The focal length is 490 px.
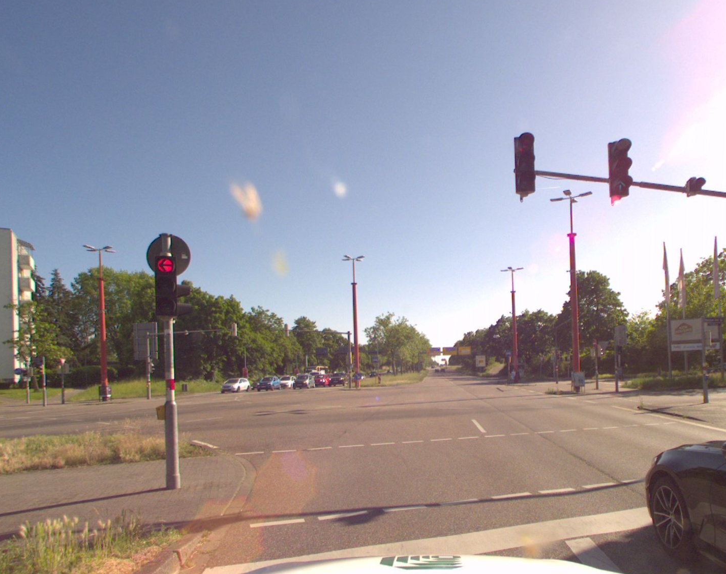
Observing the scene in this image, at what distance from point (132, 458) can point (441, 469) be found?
5951 millimetres

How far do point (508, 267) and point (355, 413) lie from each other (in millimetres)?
39915

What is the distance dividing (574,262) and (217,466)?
28.4 metres

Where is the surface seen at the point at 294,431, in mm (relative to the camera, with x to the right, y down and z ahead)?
(-1780, 3811, 12938)

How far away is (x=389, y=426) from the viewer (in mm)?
13488

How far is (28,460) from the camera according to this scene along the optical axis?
9.31 m

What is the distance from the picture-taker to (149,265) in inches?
292

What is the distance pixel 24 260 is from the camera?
218 feet

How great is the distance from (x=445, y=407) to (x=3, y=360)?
60418 mm

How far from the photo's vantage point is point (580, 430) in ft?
37.3

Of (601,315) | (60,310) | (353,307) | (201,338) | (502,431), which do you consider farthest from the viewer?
(60,310)

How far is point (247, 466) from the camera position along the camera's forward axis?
330 inches

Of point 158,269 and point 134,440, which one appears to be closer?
point 158,269

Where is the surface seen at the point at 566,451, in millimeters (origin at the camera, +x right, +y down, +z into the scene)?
(3850, 3029, 8572)

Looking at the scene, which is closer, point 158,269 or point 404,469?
point 158,269

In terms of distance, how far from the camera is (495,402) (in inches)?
838

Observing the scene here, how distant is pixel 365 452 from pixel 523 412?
30.8 ft

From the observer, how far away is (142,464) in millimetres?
8935

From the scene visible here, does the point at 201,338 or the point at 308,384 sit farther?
the point at 201,338

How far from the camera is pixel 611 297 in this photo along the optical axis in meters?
63.7

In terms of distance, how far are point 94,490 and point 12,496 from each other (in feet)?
3.27

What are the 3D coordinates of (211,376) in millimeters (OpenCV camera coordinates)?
(-20595, 12566, 69769)

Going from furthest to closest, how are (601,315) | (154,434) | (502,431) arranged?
1. (601,315)
2. (502,431)
3. (154,434)
